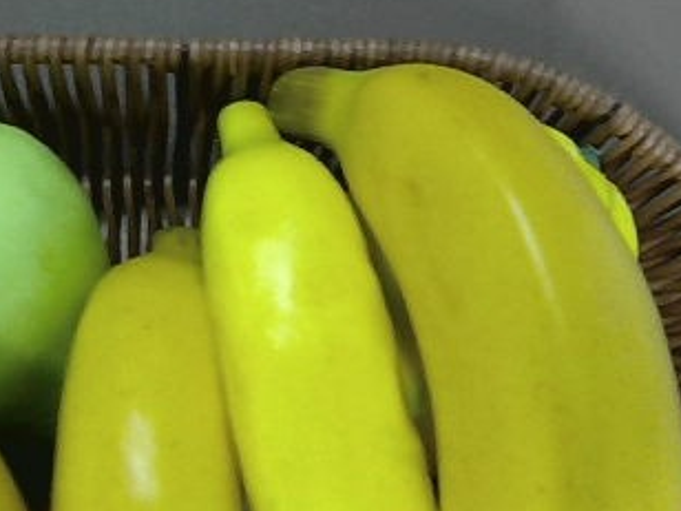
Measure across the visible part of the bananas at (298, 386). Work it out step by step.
True span ≈ 2.5 cm
Edge pixels: (226, 402), (401, 365)
Span in the image = √((401 − 226)² + (402 − 365)²) = 179 px
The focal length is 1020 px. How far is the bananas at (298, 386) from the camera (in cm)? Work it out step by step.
Distance = focal length × true span ÷ span in the image = 1020 × 2.5 ÷ 179 = 14.2 cm
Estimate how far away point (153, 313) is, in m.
0.15
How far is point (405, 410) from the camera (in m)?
0.14
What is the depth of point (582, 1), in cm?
28.3
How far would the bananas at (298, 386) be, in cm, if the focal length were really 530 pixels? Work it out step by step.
Distance = focal length × true span ÷ span in the image = 530 × 2.5 ÷ 179 = 7.4 cm
